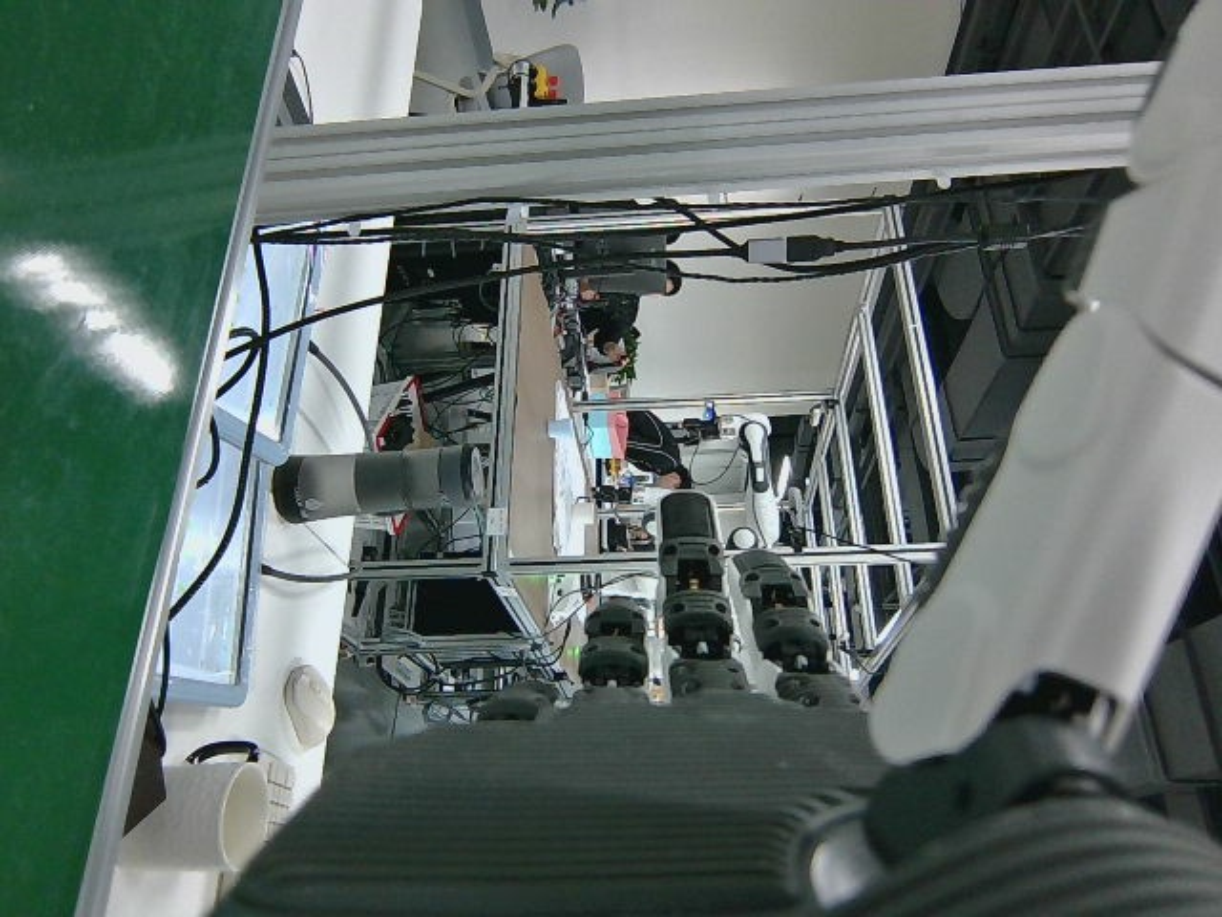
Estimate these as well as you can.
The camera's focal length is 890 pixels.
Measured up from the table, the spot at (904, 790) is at 0.196 metres.
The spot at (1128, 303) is 0.215 metres above the table.
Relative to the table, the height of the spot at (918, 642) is 0.200 metres.
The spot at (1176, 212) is 0.219 metres above the table.
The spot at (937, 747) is 0.200 metres above the table.
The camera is 0.177 metres above the table.
